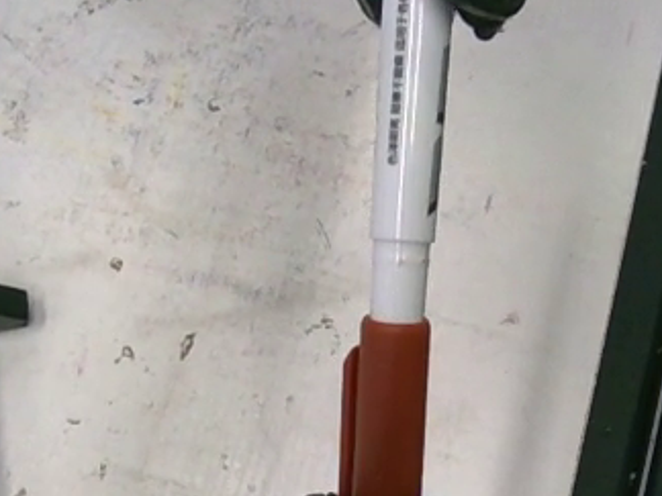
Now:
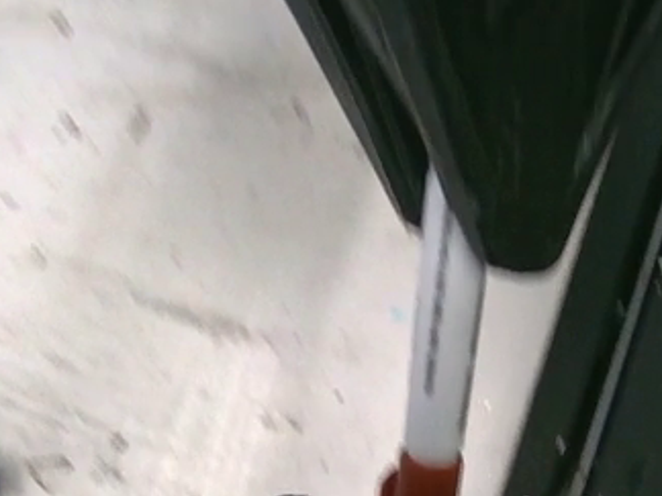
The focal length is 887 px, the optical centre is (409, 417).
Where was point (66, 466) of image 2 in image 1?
out of view
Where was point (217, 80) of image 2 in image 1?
[255, 304]
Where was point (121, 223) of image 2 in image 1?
[174, 435]
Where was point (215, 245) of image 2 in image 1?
[259, 449]
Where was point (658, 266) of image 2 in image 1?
out of view
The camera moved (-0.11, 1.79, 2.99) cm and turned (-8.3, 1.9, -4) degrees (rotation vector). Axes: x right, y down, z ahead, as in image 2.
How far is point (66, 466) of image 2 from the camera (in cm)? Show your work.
Match in image 1: out of view, so can't triangulate
Depth by eye ≈ 29.4 cm
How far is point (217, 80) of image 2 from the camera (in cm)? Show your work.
Match in image 1: (255, 304)
Lens distortion: small
Without the rotation = (255, 304) rotated by (8.3, -1.9, 4) degrees = (232, 157)
Parallax in y = 157 − 80 = 77 px
Pixels from centre = 157 − 417 = -260 px
Depth = (focal length × move down − pixels from centre × move ahead) / parallax = (887 × 1.79 − (-260) × 2.99) / 77 = (1587.73 − (-777.4)) / 77 = 2365.13 / 77 = 30.7 cm
